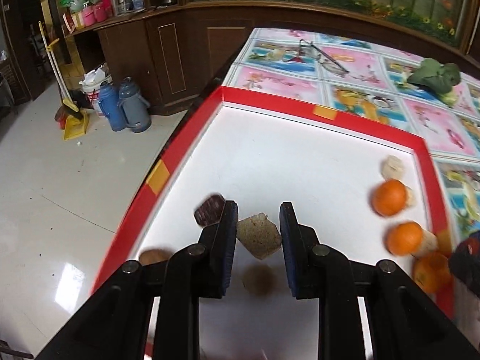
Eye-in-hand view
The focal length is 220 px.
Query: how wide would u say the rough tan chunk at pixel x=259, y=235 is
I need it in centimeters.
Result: Probably around 2 cm.
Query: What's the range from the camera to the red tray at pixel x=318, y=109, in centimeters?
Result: Estimated at 23 cm.
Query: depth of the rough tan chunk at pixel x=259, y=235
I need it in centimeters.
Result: 11 cm.
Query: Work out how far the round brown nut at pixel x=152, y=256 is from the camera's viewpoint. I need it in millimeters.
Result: About 118 mm.
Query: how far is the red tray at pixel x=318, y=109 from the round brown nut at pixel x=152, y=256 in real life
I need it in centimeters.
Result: Looks like 21 cm.
